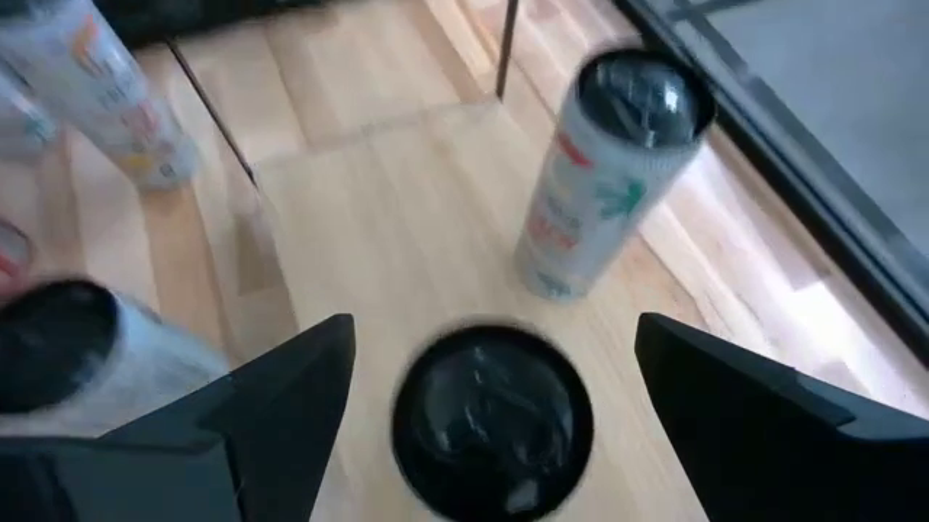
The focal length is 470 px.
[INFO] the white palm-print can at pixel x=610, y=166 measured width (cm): 5.0
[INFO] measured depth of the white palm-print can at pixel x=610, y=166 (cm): 17.8
